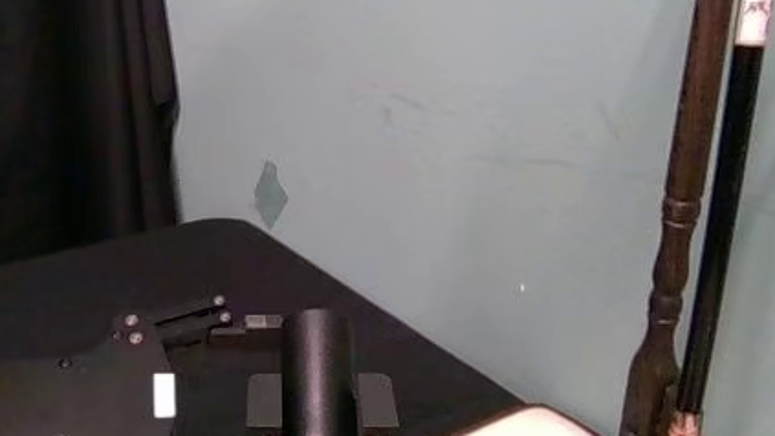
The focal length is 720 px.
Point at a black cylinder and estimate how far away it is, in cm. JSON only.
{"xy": [317, 389], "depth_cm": 15.7}
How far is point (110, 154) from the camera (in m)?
0.889
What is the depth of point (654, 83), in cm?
37.4
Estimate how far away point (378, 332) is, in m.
0.569
